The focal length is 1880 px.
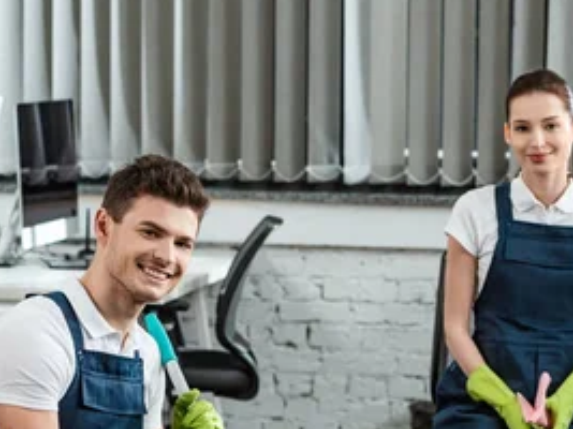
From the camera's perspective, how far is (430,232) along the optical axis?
5926mm

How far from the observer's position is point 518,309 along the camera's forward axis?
12.9 ft

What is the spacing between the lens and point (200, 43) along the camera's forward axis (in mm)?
6076

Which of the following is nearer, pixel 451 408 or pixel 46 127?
pixel 451 408

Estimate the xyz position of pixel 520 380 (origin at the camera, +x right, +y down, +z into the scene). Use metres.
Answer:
(0.48, 0.34, 3.88)

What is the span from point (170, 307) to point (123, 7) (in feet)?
3.88

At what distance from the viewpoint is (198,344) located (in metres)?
5.73

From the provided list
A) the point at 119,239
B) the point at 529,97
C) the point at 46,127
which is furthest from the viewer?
the point at 46,127

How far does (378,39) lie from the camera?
5.95 meters

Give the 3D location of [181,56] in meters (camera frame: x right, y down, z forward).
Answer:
(-0.34, -0.51, 6.07)

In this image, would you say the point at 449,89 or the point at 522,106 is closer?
the point at 522,106

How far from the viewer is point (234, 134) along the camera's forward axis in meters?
6.10

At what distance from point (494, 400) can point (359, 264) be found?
2243 millimetres

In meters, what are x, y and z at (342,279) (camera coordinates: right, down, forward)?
(0.18, 0.21, 6.01)

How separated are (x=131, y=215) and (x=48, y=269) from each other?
9.13 feet

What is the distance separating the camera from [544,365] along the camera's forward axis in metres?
3.88

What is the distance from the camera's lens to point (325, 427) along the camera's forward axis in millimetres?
6068

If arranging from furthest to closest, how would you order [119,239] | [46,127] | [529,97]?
[46,127] → [529,97] → [119,239]

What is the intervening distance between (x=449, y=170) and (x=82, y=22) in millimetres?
1290

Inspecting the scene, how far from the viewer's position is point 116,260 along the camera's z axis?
9.03 ft

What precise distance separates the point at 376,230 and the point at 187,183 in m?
3.18

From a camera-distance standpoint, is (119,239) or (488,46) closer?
(119,239)

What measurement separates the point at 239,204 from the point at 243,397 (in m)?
0.99
